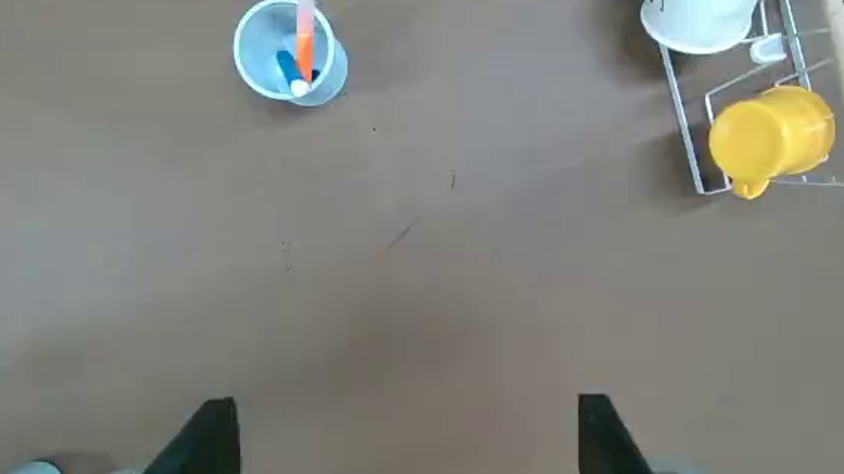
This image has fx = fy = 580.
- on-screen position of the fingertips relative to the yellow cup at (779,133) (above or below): below
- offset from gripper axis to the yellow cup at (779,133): right 260 mm, up 69 mm
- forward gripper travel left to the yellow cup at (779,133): 289 mm
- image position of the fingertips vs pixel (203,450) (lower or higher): higher
